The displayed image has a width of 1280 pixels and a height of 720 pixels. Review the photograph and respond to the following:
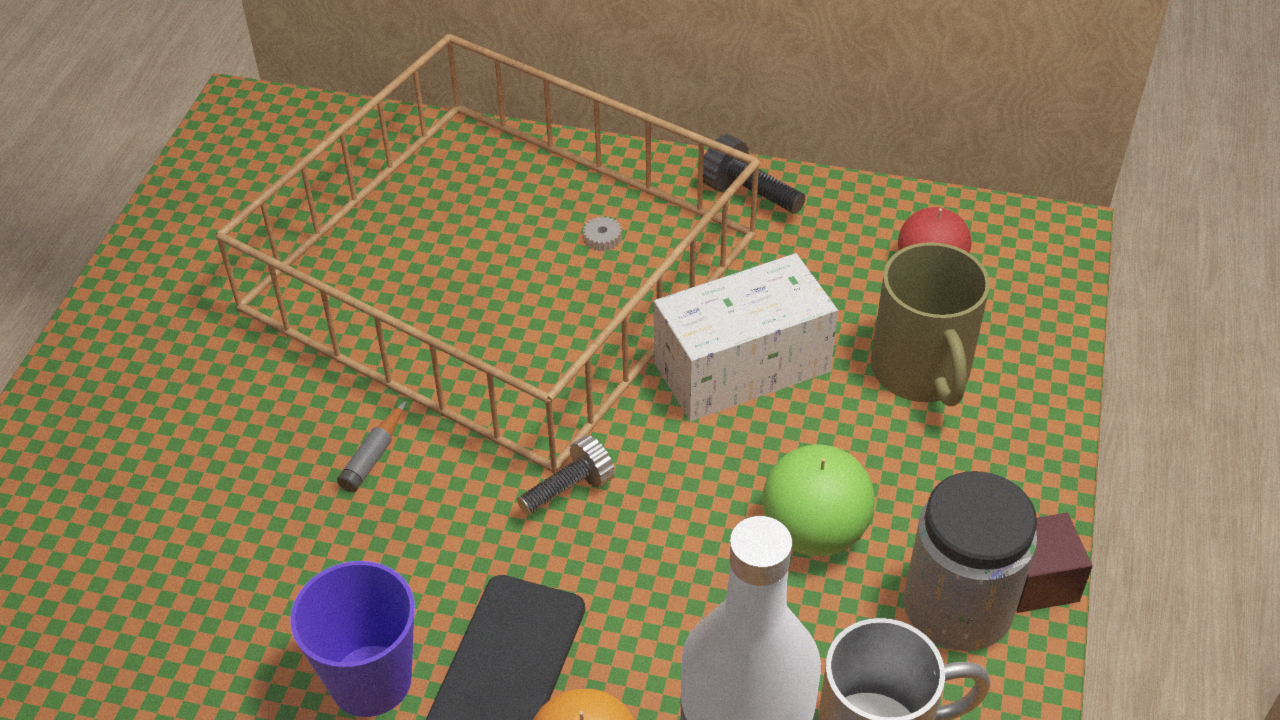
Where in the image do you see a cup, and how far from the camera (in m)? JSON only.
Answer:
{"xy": [358, 630], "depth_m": 1.072}

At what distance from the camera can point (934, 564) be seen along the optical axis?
40.29 inches

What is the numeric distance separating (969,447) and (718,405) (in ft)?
0.632

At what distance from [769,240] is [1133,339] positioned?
1221 millimetres

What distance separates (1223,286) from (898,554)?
1.531 m

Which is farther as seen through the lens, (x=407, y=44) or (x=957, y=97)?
(x=407, y=44)

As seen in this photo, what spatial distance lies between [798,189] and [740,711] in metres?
0.653

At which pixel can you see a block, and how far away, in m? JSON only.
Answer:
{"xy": [1055, 566], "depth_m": 1.072}

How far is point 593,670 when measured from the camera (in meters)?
1.074

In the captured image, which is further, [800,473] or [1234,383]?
[1234,383]

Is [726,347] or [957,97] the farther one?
[957,97]

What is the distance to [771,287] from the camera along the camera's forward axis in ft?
3.975

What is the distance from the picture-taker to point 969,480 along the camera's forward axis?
103.7 cm

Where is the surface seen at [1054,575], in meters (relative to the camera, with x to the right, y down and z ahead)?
(0.281, 0.146, 1.072)

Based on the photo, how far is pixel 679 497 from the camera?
117.0 cm

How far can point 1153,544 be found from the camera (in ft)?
7.027

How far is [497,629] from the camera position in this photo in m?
1.087

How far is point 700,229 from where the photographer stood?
4.051ft

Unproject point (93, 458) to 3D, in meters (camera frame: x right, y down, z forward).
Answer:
(-0.414, 0.075, 1.199)
